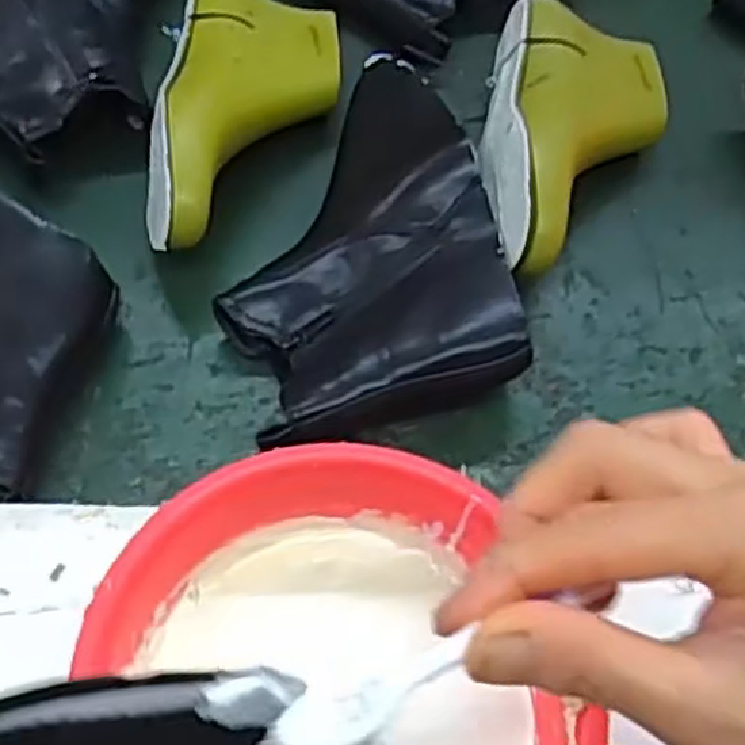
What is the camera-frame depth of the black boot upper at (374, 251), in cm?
58.7
